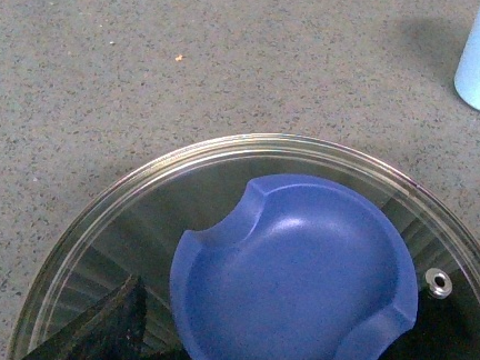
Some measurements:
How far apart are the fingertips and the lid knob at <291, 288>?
0.8 cm
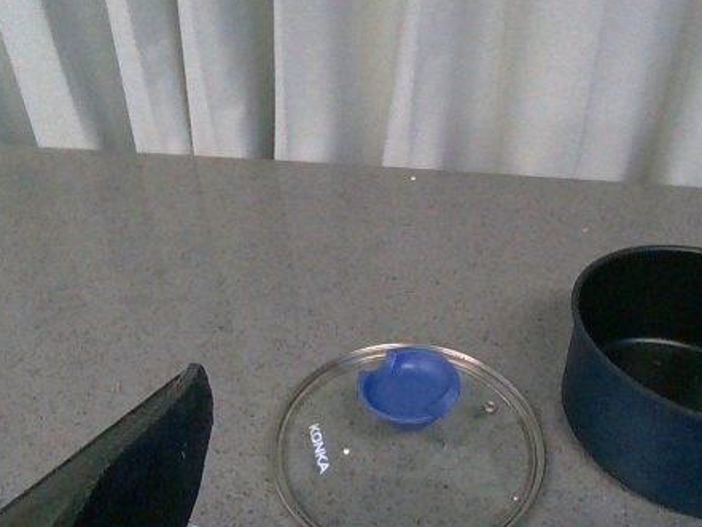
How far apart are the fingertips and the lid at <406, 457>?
30.4 cm
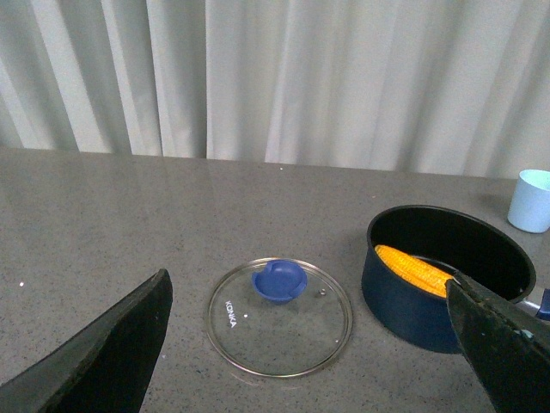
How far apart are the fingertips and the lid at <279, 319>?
30.6 cm
